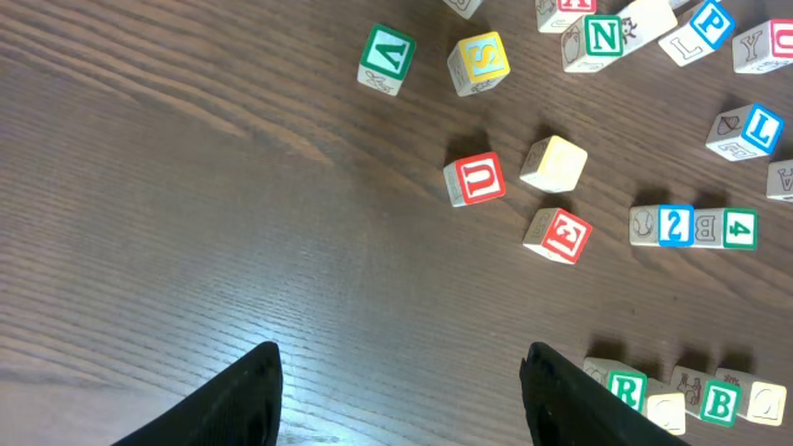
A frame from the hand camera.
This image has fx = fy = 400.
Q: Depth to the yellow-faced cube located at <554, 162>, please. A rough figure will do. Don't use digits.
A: Twenty-seven centimetres
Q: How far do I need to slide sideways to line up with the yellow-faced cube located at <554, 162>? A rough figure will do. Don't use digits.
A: Right: eleven centimetres
